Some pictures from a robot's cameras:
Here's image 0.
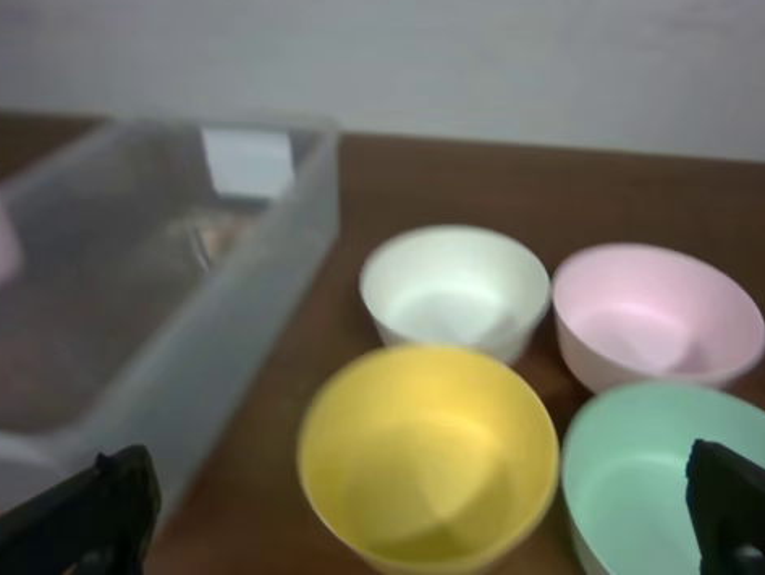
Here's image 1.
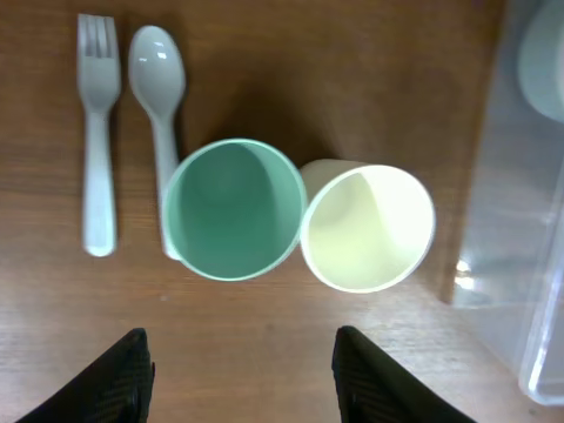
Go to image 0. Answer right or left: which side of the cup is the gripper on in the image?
Left.
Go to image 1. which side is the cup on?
Right.
